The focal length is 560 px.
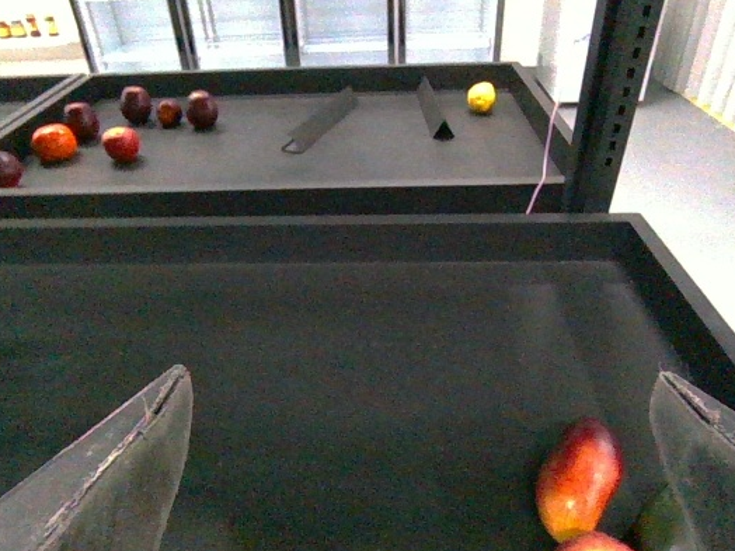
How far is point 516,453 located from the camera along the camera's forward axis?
0.562 m

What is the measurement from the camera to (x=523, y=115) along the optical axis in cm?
135.2

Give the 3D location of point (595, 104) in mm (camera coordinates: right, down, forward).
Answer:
(318, -239, 767)

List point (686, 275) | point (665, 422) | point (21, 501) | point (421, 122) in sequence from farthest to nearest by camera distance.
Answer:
point (421, 122) → point (686, 275) → point (665, 422) → point (21, 501)

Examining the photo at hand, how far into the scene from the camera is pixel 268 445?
1.911 feet

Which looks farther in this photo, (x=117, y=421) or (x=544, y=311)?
(x=544, y=311)

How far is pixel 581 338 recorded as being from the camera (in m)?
0.709

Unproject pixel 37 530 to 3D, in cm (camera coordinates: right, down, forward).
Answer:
(-3.7, 2.9, 6.3)

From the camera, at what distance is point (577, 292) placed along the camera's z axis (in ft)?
2.577

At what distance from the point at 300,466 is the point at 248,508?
6.4cm

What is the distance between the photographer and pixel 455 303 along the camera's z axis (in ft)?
2.538

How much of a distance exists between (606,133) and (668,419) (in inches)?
29.60

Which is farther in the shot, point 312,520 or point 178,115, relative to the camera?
point 178,115

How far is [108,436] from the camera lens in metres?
0.079

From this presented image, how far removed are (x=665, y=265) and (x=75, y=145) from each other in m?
1.184

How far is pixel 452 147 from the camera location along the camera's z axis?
1.195 m

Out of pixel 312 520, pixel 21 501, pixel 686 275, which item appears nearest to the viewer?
pixel 21 501

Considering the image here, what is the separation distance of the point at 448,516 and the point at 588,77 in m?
0.599

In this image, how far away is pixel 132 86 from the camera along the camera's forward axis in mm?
1530

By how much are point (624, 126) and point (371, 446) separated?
1.789 feet

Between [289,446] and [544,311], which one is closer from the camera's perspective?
[289,446]

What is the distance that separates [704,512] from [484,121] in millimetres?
1317

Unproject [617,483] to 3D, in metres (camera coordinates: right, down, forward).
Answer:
(0.223, 0.185, 0.495)
